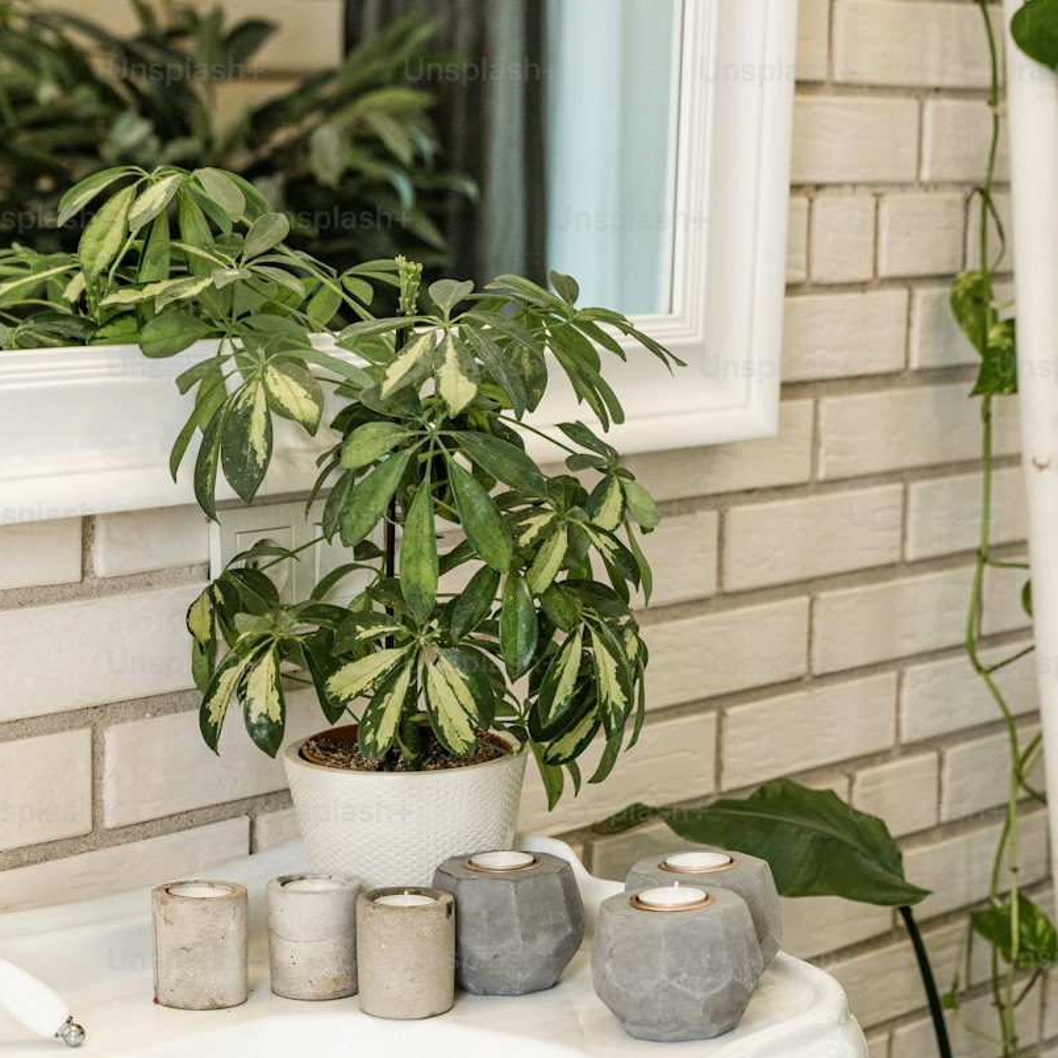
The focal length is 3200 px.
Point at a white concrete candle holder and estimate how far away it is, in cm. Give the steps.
Pixel: (405, 953)
Opposite edges: (405, 886), (405, 1020)
Span in pixels = 1020 − 886 = 134 px
Real span ≈ 6.9 cm
Depth = focal length × real span / span in pixels = 3200 × 6.9 / 134 = 164.8 cm
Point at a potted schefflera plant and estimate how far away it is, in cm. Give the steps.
Pixel: (396, 500)
Opposite edges: (94, 175), (596, 779)
Span in pixels = √((596 − 94)² + (779 − 175)²) = 785 px
Real span ≈ 41.8 cm
Depth = focal length × real span / span in pixels = 3200 × 41.8 / 785 = 170.4 cm
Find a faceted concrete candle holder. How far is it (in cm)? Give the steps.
Pixel: (675, 961)
Opposite edges: (592, 945), (758, 977)
Span in pixels = √((758 − 592)² + (977 − 945)²) = 169 px
Real span ≈ 8.4 cm
Depth = focal length × real span / span in pixels = 3200 × 8.4 / 169 = 159.1 cm
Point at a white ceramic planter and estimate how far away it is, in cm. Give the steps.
Pixel: (402, 816)
Opposite edges: (298, 820), (517, 808)
Span in pixels = √((517 − 298)² + (820 − 808)²) = 219 px
Real span ≈ 11.8 cm
Depth = focal length × real span / span in pixels = 3200 × 11.8 / 219 = 172.4 cm
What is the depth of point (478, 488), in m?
1.632
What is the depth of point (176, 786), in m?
1.819
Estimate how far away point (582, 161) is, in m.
2.181
